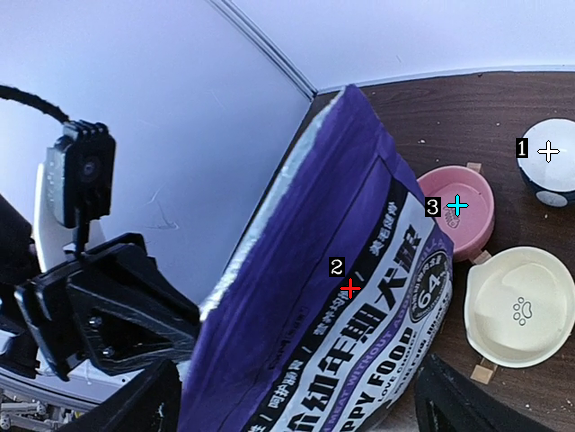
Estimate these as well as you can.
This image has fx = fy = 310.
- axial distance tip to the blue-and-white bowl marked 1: 24.4 centimeters.
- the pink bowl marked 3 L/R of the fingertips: Right.
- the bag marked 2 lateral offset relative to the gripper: Right: 3.1 centimeters.
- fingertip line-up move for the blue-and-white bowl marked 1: Right: 33.7 centimeters, up: 4.3 centimeters.
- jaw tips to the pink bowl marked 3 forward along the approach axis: 27.9 centimeters.
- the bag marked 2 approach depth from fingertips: 7.2 centimeters.
